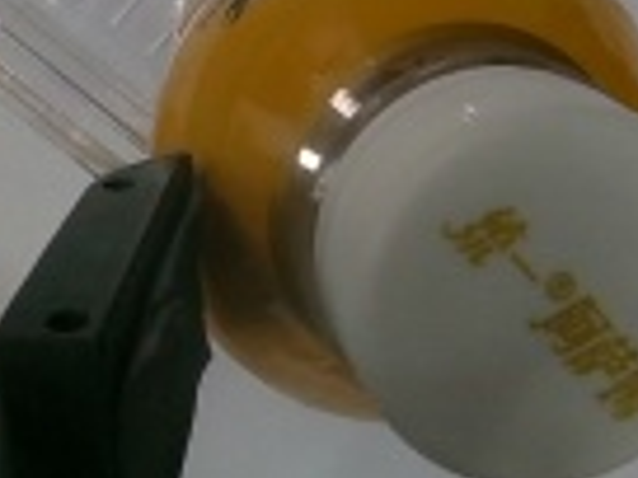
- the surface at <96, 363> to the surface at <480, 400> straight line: 1 inch
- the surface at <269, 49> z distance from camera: 4 inches
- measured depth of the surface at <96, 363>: 3 inches
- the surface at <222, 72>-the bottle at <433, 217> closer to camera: the bottle at <433, 217>
